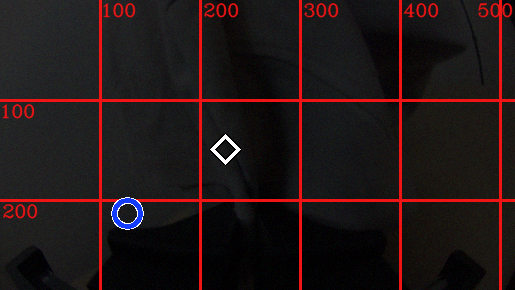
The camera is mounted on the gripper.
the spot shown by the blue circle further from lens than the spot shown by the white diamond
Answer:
yes
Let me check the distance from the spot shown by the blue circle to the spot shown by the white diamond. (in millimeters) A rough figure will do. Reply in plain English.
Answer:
It comes to 445 millimeters.
